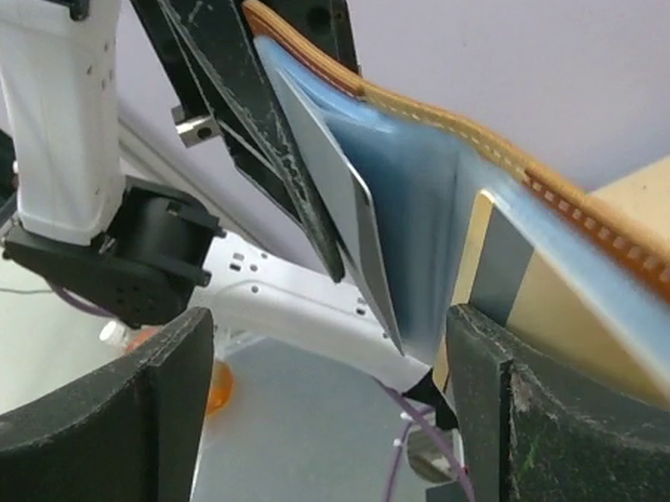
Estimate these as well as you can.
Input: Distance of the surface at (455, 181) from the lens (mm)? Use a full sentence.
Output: Measured from the camera, the surface at (455, 181) is 131 millimeters away.
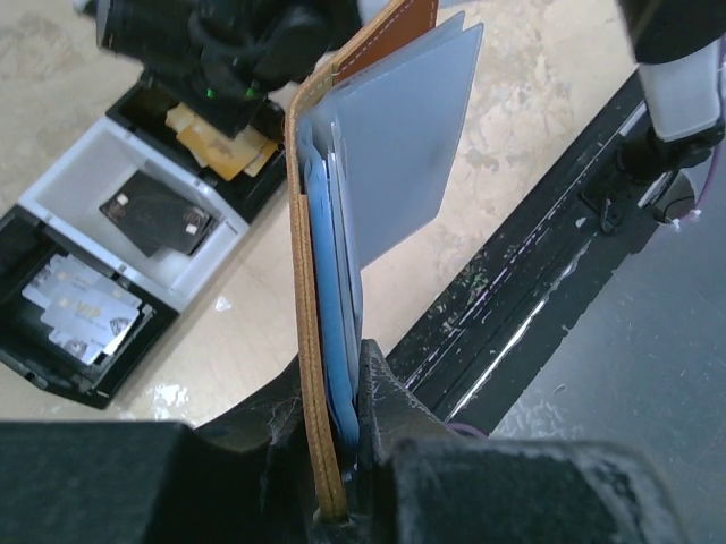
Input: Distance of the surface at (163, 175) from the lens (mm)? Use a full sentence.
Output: Measured from the camera, the surface at (163, 175) is 475 millimeters away.
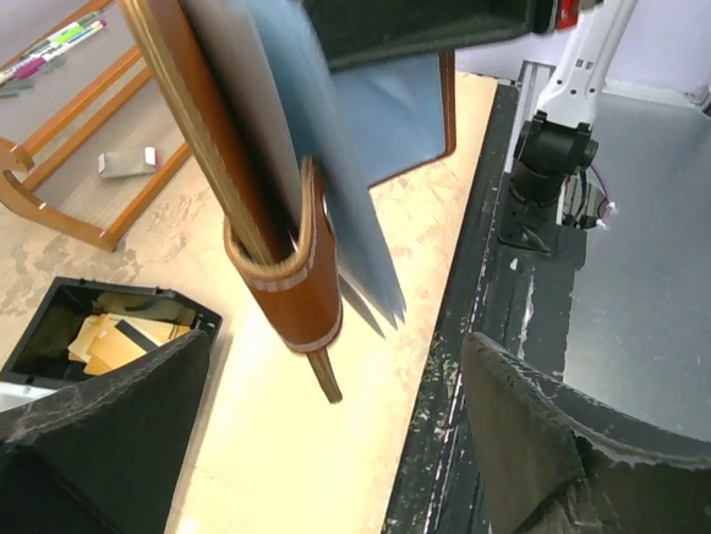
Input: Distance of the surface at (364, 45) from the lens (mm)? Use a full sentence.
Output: Measured from the camera, the surface at (364, 45) is 138 millimeters away.
